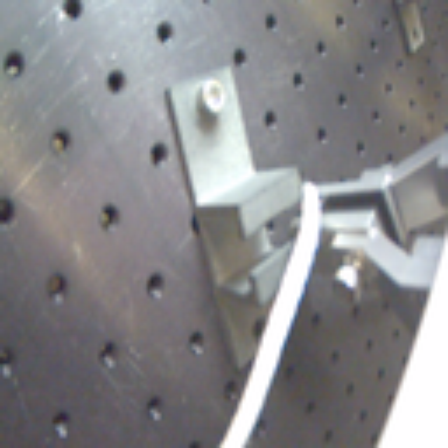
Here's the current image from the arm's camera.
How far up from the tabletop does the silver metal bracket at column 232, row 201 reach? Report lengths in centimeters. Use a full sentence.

The silver metal bracket at column 232, row 201 stands 2.8 cm high.

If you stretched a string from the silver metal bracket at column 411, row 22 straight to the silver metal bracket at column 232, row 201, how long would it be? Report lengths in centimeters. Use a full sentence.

The segment joining the silver metal bracket at column 411, row 22 and the silver metal bracket at column 232, row 201 has a length of 20.7 cm.

